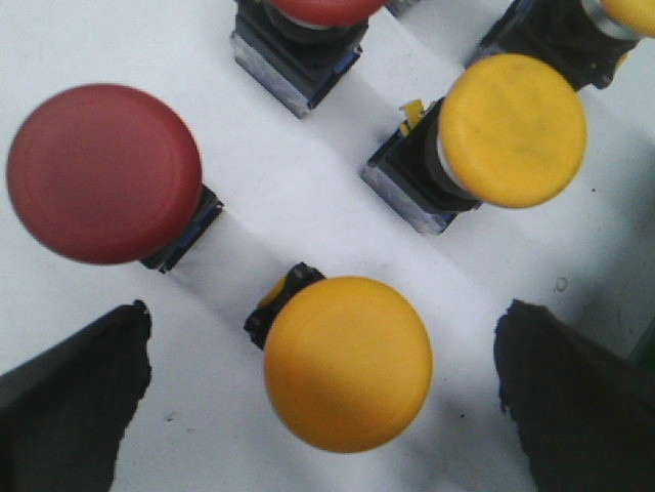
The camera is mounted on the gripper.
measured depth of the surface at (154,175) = 0.105 m.
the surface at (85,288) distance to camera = 0.170 m.
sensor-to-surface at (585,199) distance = 0.207 m.
